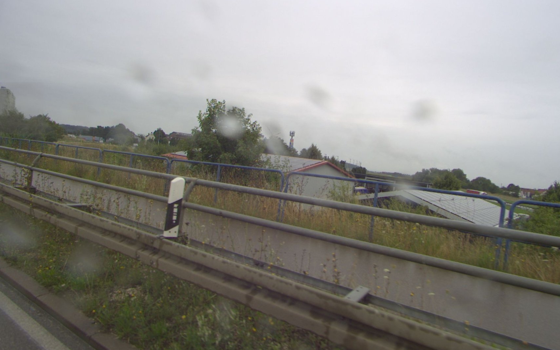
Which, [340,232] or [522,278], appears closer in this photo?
[522,278]

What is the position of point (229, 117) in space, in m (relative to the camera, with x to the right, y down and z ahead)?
(-2.78, -3.00, 17.83)

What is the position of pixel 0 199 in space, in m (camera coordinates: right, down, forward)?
(-4.58, 0.39, 5.38)

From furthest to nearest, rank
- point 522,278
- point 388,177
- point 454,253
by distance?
point 388,177
point 454,253
point 522,278

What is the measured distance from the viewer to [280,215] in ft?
23.2

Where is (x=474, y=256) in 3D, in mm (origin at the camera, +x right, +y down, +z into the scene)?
(3074, 1237, 5062)

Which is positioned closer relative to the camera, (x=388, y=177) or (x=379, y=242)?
(x=379, y=242)

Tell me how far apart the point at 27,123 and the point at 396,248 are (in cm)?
4858

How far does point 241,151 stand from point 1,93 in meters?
39.5

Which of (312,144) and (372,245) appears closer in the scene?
(372,245)

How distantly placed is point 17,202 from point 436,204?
20.3m

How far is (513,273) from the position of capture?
4.72 metres

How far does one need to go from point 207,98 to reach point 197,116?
138 centimetres

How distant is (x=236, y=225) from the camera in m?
7.20

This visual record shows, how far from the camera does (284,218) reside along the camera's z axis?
688 cm

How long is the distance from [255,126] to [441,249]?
14602mm

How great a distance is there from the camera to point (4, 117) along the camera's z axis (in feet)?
129

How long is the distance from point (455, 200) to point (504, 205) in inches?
57.5

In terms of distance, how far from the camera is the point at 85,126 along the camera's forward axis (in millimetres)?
44414

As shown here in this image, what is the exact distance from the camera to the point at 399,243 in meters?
5.65

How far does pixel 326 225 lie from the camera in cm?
639

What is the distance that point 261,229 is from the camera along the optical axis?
22.3 ft

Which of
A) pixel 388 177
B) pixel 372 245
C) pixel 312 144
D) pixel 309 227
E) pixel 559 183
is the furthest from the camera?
pixel 312 144
